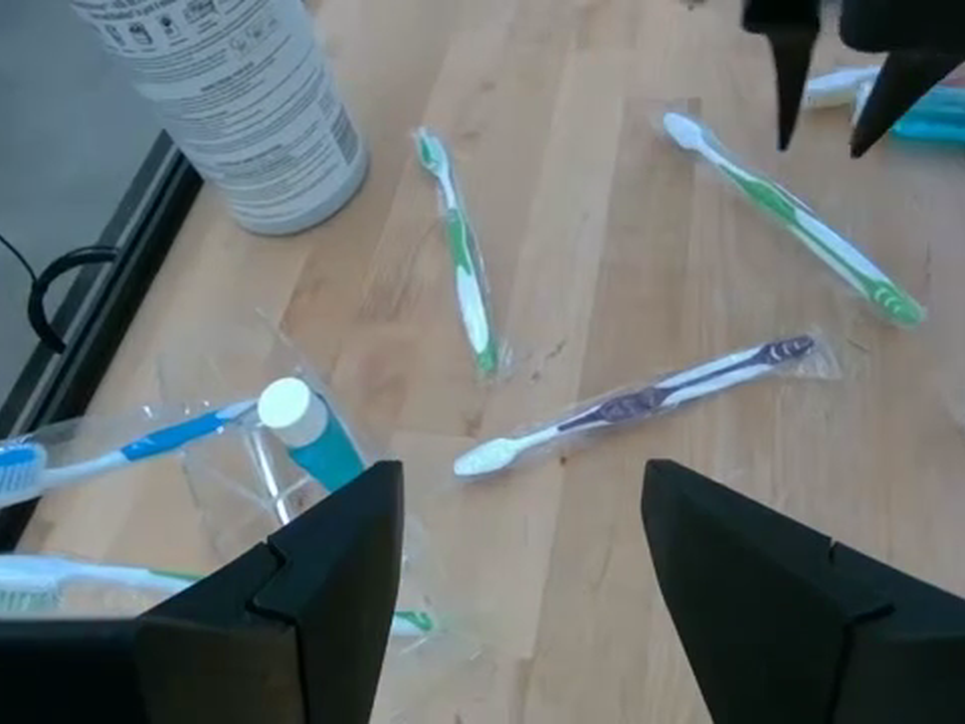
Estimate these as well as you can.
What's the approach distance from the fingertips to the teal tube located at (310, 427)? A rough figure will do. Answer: 0.14 meters
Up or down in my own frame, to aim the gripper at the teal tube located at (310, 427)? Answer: down
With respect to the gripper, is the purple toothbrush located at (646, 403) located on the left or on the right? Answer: right
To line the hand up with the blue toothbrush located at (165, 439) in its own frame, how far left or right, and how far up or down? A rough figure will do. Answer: left by 0.13 meters, down by 0.06 meters
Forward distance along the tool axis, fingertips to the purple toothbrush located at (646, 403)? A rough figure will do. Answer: 0.19 meters
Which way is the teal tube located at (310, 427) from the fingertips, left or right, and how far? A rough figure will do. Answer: left by 0.07 meters
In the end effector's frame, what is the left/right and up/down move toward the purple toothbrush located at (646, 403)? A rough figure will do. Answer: right by 0.08 meters, down by 0.07 meters
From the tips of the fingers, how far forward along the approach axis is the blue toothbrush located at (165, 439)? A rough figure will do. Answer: 0.14 meters
